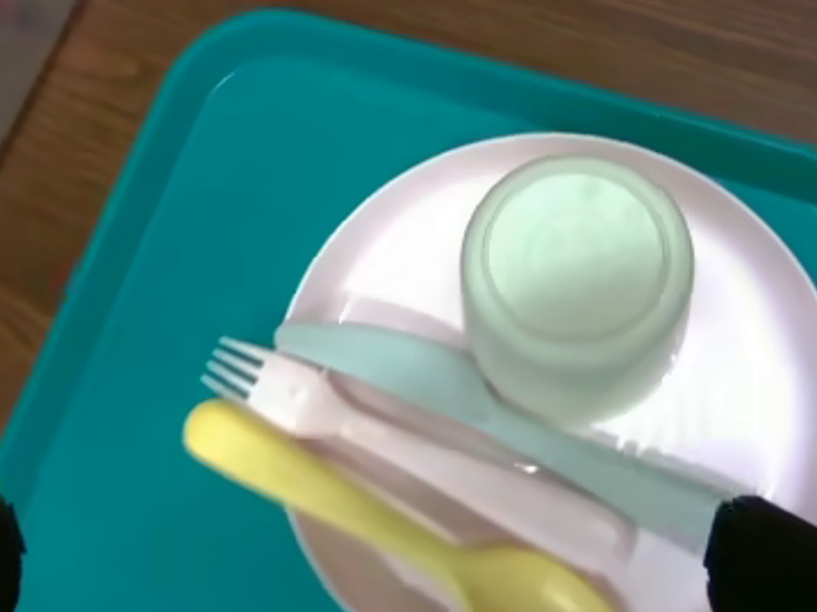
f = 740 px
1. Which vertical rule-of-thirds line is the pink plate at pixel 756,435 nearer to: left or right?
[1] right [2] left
[1]
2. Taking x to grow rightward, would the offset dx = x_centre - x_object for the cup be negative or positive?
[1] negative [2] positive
[1]
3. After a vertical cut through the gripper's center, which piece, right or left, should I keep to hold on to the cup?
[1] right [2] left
[1]
